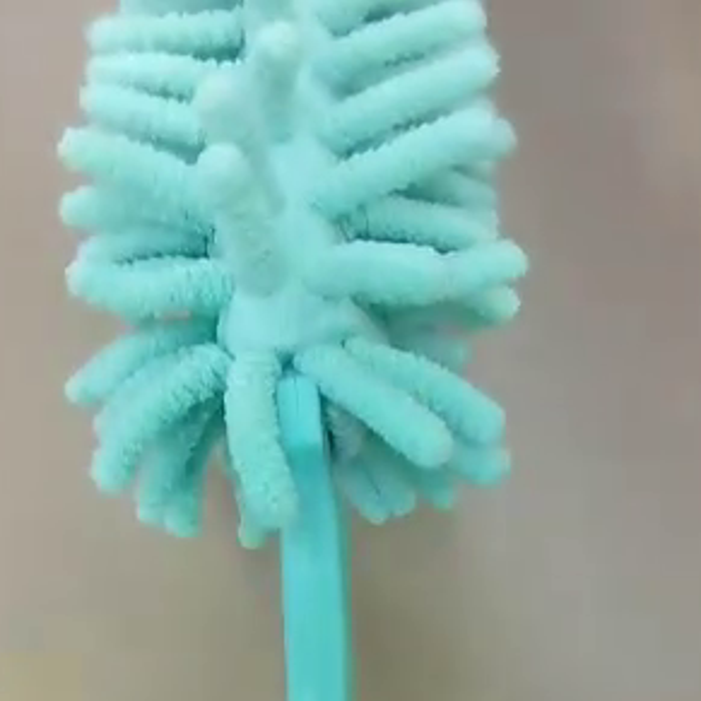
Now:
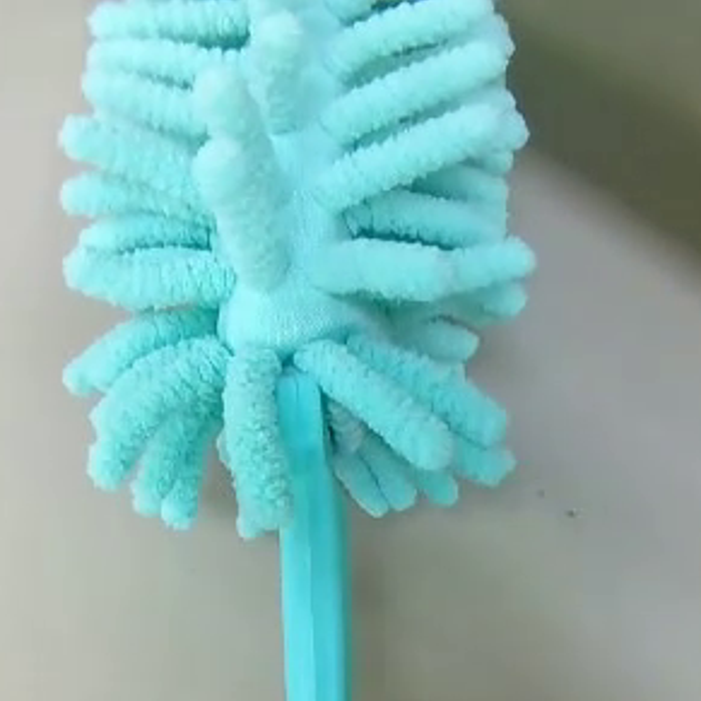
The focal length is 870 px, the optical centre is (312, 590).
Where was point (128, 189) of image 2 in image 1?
moved
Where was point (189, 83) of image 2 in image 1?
moved
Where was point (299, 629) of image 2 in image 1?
moved
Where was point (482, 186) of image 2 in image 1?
moved
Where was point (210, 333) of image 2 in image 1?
moved
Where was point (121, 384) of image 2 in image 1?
moved
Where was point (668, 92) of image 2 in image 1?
out of view
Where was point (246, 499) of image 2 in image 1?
moved
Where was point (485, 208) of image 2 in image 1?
moved
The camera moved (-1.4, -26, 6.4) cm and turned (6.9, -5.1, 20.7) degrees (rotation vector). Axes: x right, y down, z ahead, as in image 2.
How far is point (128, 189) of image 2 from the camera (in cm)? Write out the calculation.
In image 1: it moved, so can't triangulate
Estimated depth ≈ 11.5 cm
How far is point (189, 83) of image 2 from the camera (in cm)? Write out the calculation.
In image 1: it moved, so can't triangulate
Estimated depth ≈ 10.8 cm
